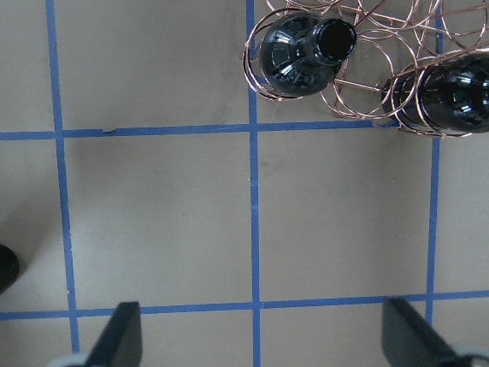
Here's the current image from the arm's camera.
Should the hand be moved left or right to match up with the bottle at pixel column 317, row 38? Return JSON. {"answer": "right"}
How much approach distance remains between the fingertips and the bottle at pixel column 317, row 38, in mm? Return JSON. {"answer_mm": 106}
